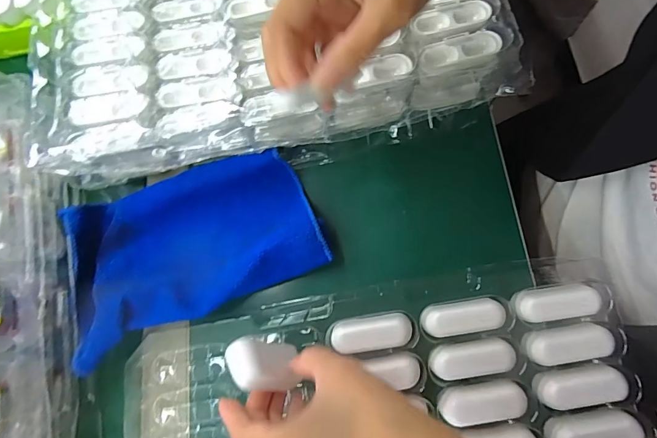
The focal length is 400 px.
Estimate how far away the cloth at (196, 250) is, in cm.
34.0
